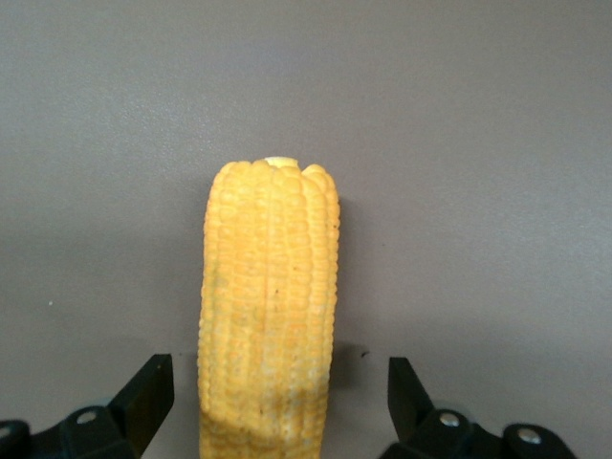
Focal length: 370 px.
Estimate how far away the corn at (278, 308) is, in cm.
13.3
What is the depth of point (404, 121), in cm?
17.0
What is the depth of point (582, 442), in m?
0.165
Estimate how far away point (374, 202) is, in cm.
16.9
